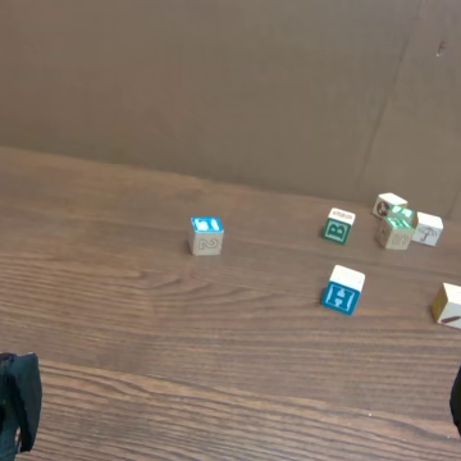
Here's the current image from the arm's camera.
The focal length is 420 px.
1. Say whether the pale cube at (455, 306) is less than 200 mm from the pincer tips. Return a boolean.
False
2. Approach-axis distance from fingertips to the green-print cube at (341, 218), please. Answer in millimetres.
~391 mm
3. Quick one: lateral offset from the jaws to the green-print cube at (341, 218) in millimetres?
134 mm right
